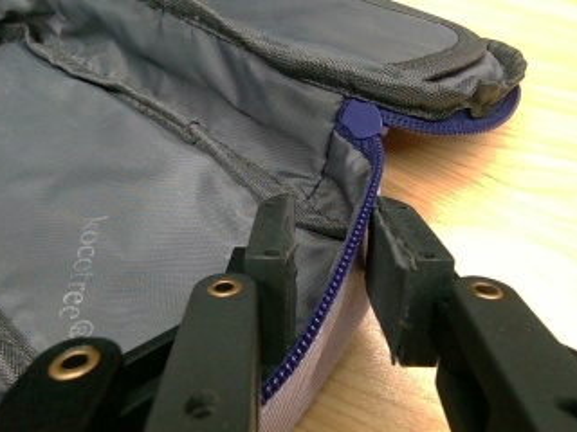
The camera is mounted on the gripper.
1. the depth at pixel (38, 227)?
6.2 inches
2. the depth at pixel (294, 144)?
6.1 inches
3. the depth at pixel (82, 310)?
5.2 inches
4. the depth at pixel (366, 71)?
5.3 inches
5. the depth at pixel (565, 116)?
6.4 inches
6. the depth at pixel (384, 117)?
5.3 inches
